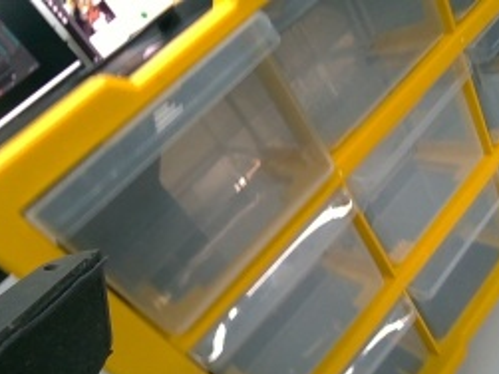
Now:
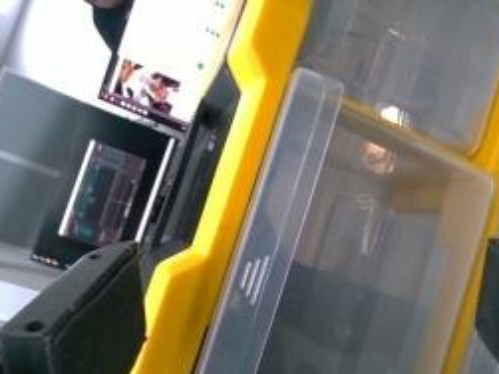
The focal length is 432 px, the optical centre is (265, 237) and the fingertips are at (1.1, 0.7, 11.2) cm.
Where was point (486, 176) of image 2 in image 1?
[332, 165]
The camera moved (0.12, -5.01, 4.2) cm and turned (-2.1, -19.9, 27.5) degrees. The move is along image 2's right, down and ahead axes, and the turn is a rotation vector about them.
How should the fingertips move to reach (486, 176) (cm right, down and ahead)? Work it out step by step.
In image 1: (332, 165)
Lens distortion: small
Without the rotation = (332, 165) rotated by (2.1, 19.9, -27.5) degrees = (444, 77)
Disparity in y = 77 - 176 = -99 px
Pixels from centre = 77 - 237 = -160 px
Depth = (focal length * move down - pixels from centre * move ahead) / disparity = (432 * (-5.01) - (-160) * 4.2) / (-99) = (-2164.32 - (-672)) / (-99) = -1492.32 / (-99) = 15.1 cm
Right of the camera = (x - centre x) * depth / focal length = (486 - 265) * 15.1 / 432 = 7.7 cm
Down from the camera = (y - centre y) * depth / focal length = (176 - 237) * 15.1 / 432 = -2.1 cm
Offset = (right, down, depth) - fingertips = (7.7, -2.1, 15.1) - (1.1, 0.7, 11.2) = (6.6, -2.8, 3.9) cm
Between the fingers? no
